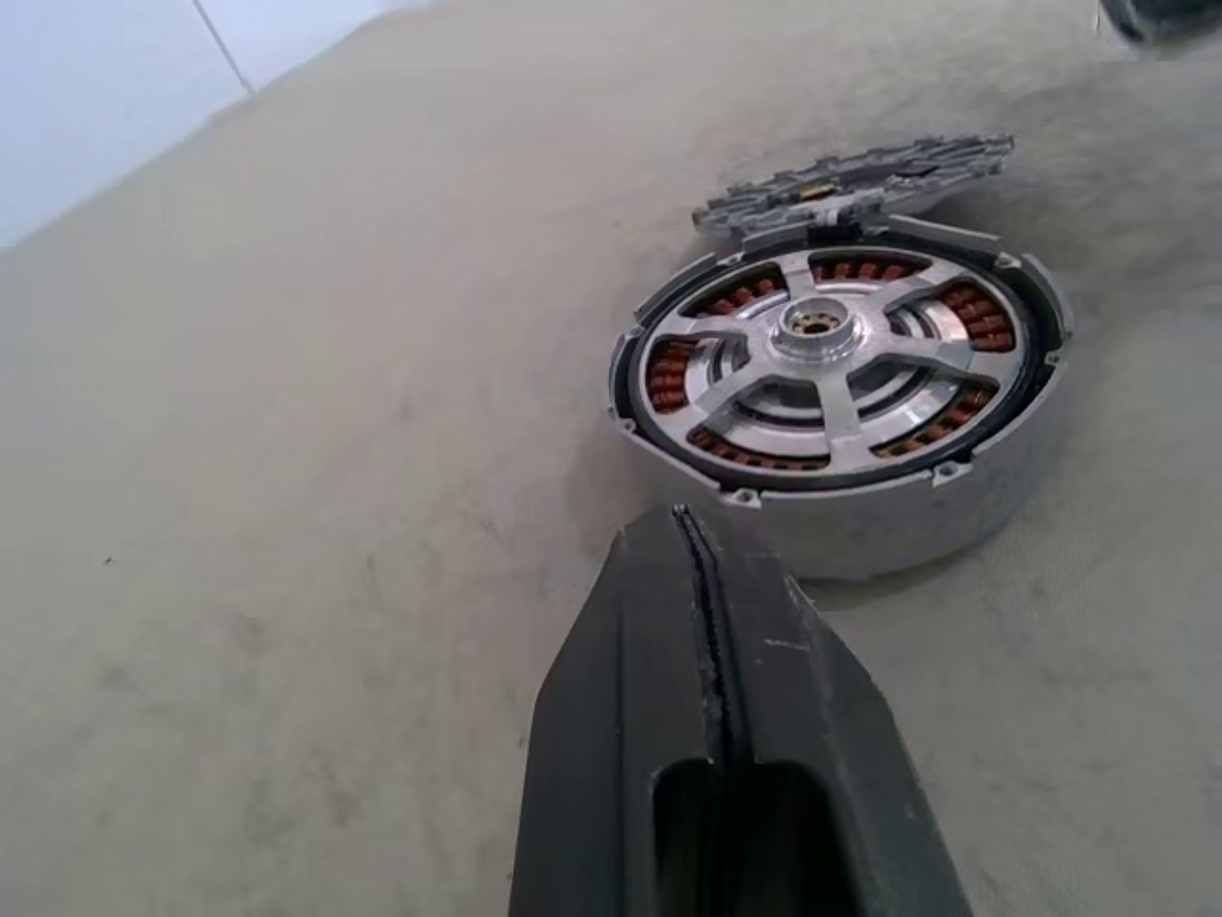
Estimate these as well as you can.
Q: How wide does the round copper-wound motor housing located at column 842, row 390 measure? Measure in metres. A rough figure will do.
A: approximately 0.09m
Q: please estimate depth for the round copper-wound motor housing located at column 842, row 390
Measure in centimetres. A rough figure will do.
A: approximately 15cm
